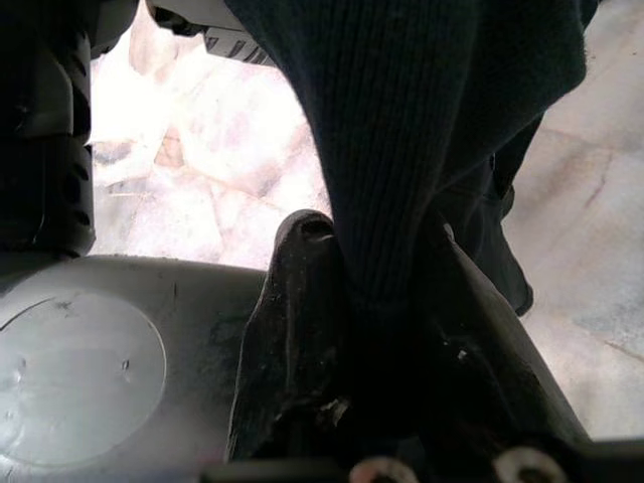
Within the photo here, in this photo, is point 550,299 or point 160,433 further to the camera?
point 550,299

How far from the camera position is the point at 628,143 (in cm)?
64.6

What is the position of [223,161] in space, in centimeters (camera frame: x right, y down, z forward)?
(-22.1, -17.0, 89.7)

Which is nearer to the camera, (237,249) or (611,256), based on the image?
(611,256)

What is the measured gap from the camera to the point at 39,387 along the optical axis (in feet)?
0.452

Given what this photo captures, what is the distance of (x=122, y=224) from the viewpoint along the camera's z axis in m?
0.967

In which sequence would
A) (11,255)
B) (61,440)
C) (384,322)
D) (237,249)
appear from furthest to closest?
(237,249) > (11,255) > (61,440) > (384,322)

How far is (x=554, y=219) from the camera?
0.663 m

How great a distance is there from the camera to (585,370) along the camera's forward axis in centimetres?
60.2

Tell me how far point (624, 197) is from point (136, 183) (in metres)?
0.979

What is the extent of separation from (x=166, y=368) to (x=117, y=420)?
0.023 m

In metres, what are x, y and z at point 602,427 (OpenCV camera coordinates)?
(0.393, 0.266, 0.579)

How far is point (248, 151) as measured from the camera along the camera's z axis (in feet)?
2.888

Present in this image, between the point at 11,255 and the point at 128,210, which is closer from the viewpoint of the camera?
the point at 11,255

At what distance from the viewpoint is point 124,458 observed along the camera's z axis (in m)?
0.144

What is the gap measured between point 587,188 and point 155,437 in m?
0.715

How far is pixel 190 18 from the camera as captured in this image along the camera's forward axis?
9.86 inches

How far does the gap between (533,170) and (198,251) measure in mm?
669

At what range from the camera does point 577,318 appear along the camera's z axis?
2.038 feet

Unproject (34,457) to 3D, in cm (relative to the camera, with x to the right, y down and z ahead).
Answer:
(-9.7, 7.3, 13.7)

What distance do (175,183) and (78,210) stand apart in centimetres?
77.7

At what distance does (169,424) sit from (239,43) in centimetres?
24.6

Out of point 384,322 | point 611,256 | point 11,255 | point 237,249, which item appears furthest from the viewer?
point 237,249
